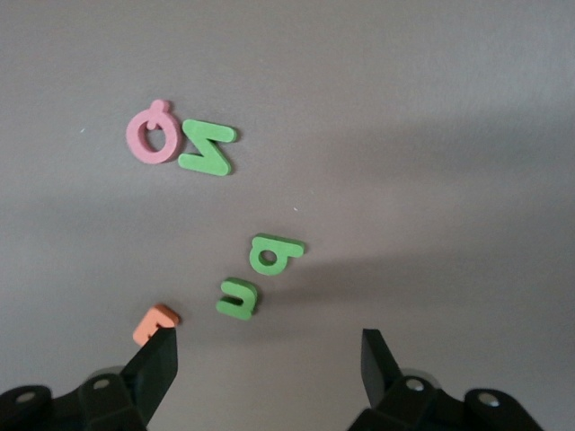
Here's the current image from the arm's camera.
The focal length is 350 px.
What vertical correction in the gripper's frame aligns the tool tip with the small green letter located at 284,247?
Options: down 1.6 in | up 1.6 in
up 1.6 in

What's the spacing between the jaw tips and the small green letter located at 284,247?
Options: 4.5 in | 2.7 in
2.7 in

